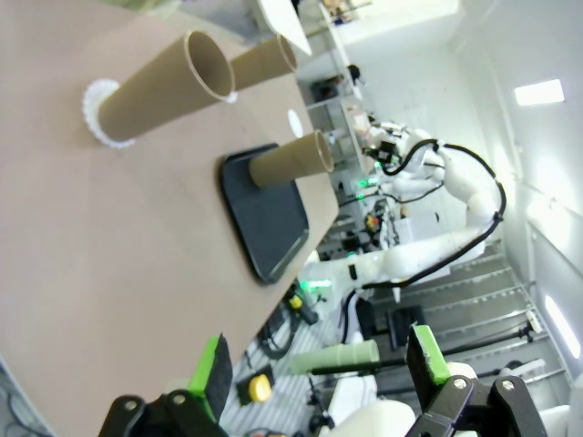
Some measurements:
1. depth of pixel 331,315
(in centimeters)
135.0 centimeters
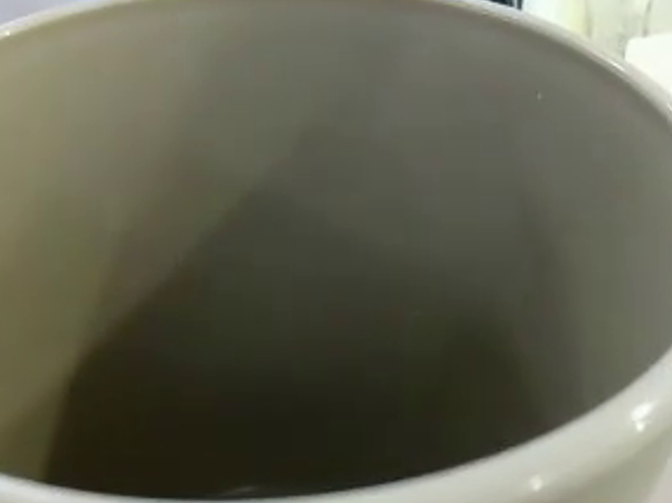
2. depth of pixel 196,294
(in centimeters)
12.3 centimeters
